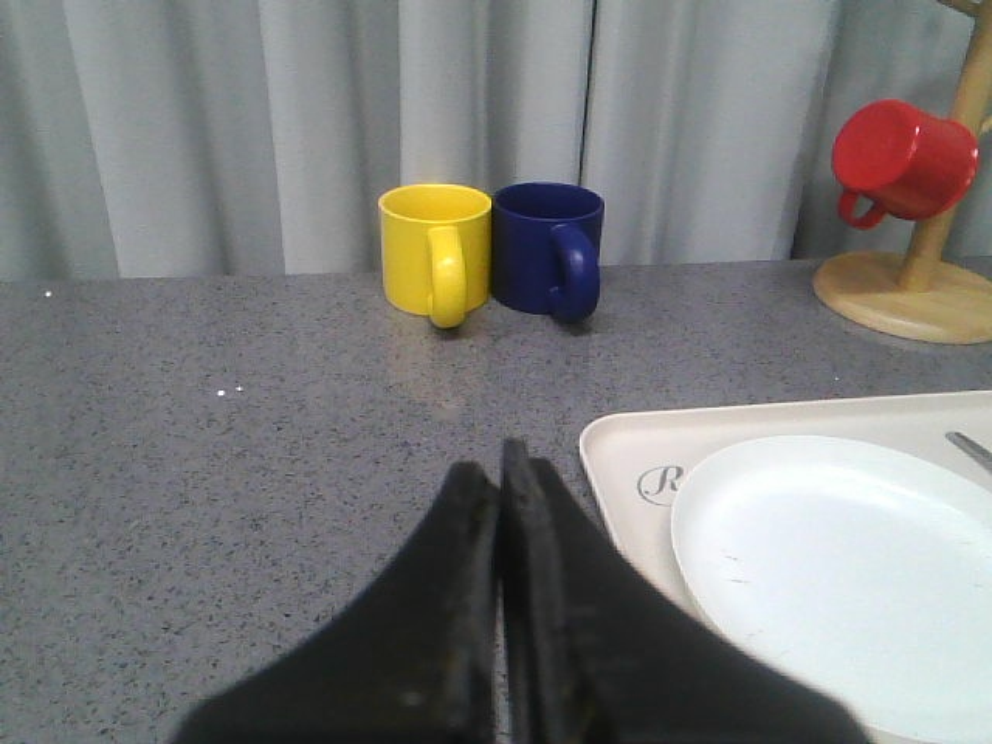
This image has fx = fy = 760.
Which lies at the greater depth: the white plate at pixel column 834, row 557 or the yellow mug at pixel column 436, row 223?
The yellow mug, I'd say.

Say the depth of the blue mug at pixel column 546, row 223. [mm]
Around 566 millimeters.

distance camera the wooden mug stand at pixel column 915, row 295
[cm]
61.8 centimeters from the camera.

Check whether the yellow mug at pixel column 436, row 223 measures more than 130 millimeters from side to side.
no

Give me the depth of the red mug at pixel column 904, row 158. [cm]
Somewhere near 50.7 centimeters.

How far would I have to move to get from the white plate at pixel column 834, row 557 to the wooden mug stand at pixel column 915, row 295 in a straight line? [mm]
That's roughly 325 millimeters.

